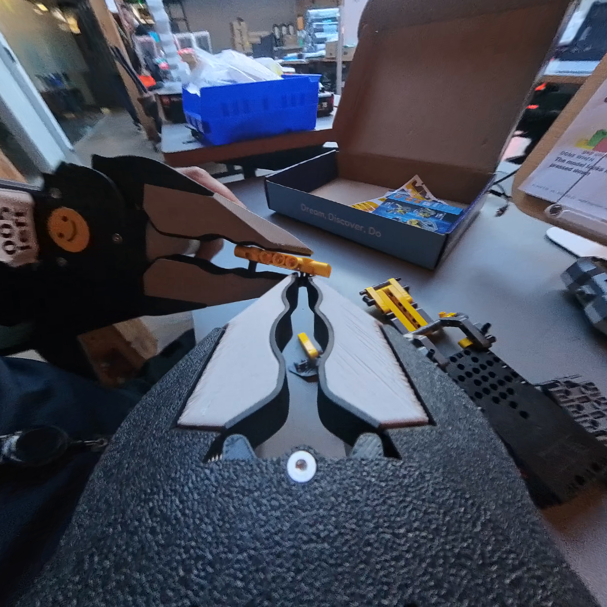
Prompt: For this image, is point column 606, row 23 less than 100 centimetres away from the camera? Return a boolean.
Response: False

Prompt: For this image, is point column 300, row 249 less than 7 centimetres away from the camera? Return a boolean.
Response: False

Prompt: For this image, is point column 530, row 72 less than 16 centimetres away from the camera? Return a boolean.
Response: False

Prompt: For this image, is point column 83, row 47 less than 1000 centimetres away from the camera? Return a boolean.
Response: True

